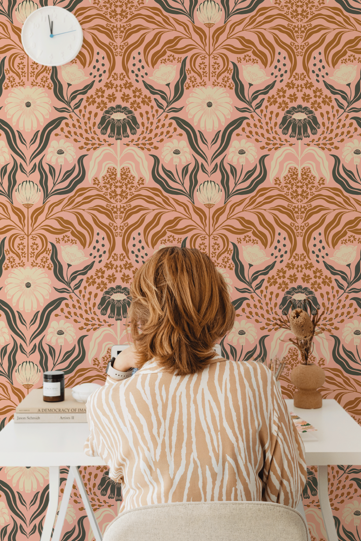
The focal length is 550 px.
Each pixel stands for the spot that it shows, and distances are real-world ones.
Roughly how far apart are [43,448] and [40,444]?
3cm

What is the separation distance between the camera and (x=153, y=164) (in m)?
2.01

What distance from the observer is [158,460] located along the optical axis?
1024 mm

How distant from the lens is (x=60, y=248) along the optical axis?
2.03m

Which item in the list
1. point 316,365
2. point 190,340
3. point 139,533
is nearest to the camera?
point 139,533

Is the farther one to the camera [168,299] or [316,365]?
[316,365]

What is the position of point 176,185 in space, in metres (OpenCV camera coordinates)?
(-0.02, -0.32, 2.01)

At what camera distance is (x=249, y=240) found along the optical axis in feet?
6.64

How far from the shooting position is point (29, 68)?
6.55 feet

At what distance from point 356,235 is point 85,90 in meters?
1.14

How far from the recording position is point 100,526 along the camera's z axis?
2057 millimetres

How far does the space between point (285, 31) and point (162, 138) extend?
0.60m

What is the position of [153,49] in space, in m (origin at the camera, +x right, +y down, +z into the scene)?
(-0.10, -0.82, 1.99)

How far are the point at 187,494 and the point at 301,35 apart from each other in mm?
1663

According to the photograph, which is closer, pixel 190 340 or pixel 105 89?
pixel 190 340

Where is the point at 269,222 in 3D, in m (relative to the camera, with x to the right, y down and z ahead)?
(0.33, -0.18, 2.02)

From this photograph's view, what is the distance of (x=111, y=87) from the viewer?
199 centimetres

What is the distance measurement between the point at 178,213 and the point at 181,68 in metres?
0.53

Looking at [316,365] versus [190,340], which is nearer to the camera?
[190,340]

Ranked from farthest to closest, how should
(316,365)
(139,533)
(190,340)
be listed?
(316,365) > (190,340) > (139,533)

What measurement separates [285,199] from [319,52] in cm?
56

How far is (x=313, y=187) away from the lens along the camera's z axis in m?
2.01

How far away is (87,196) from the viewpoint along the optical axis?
6.61ft
